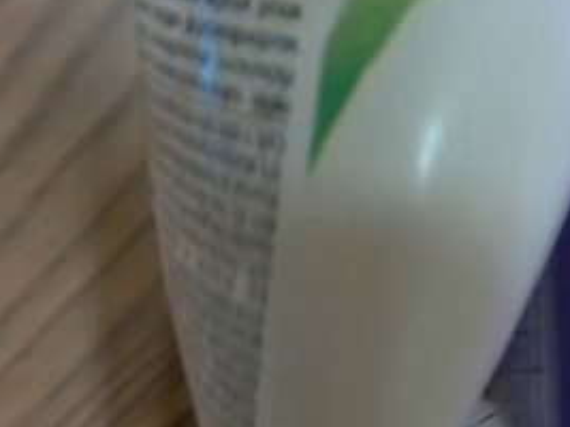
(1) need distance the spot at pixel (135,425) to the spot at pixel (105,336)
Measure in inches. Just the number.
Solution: 0.8
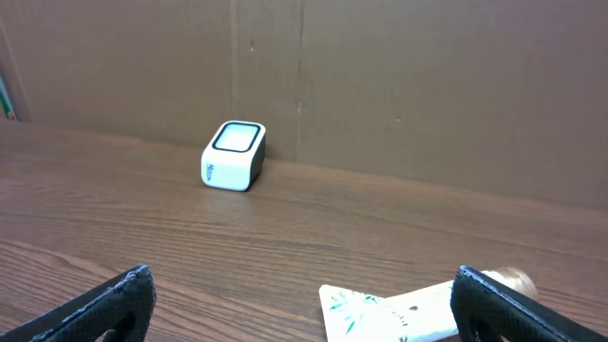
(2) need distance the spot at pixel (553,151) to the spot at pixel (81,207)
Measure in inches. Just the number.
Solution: 31.3
